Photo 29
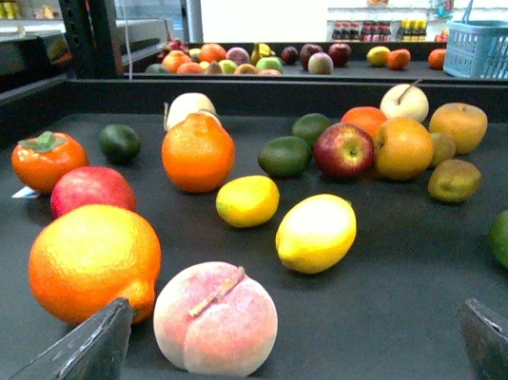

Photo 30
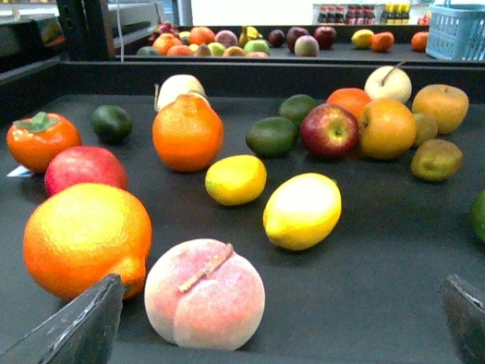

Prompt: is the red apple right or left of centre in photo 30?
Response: Right

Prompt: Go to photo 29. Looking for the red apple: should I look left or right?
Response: Right

